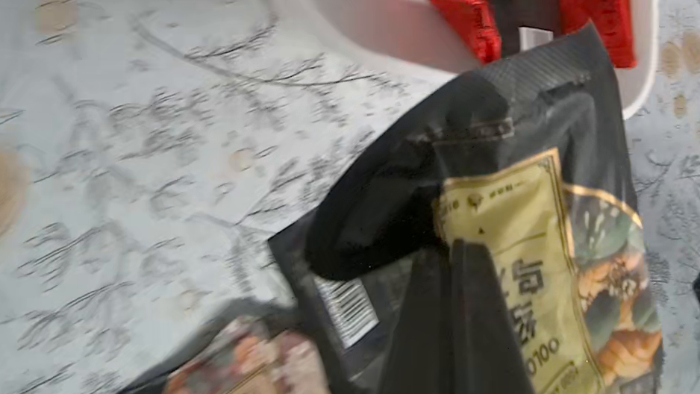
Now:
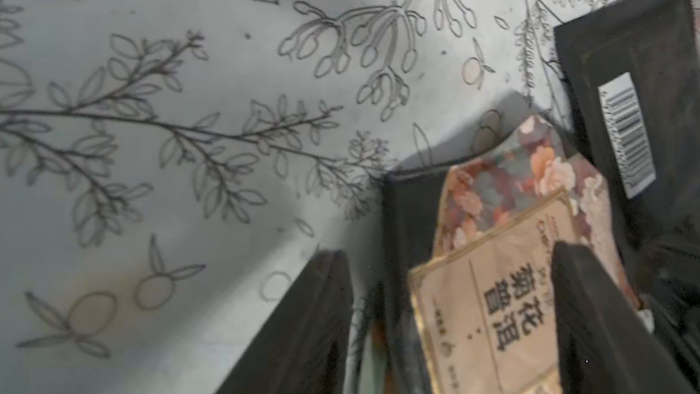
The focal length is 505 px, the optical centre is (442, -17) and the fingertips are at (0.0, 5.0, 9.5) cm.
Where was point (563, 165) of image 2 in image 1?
[266, 346]
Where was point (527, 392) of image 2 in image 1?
out of view
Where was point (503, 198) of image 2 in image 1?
[209, 386]
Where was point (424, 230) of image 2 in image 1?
out of view
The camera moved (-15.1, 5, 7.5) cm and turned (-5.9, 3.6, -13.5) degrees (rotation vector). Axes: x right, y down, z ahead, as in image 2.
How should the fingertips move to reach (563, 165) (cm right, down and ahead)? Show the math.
In image 1: (266, 346)
Lens distortion: small
Without the rotation = (266, 346) rotated by (5.9, -3.6, 13.5) degrees = (170, 230)
Shift in x = 170 - 563 = -393 px
Pixels from centre = 170 - 442 = -272 px
Depth = (focal length · move right - pixels from centre · move ahead) / shift = (505 · (-15.1) - (-272) · 7.5) / (-393) = (-7625.5 - (-2040)) / (-393) = -5585.5 / (-393) = 14.2 cm
Right of the camera ≈ 3.4 cm
Down from the camera ≈ 4.8 cm
Offset = (right, down, depth) - fingertips = (3.4, 4.8, 14.2) - (0.0, 5.0, 9.5) = (3.4, -0.2, 4.7) cm
Between the fingers? no
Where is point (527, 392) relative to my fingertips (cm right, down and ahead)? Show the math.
In image 1: out of view, so can't triangulate
Depth by eye ≈ 12.2 cm
Right of the camera ≈ 2.0 cm
Down from the camera ≈ 9.3 cm
Offset = (right, down, depth) - fingertips = (2.0, 9.3, 12.2) - (0.0, 5.0, 9.5) = (2.0, 4.3, 2.7) cm
Between the fingers? no
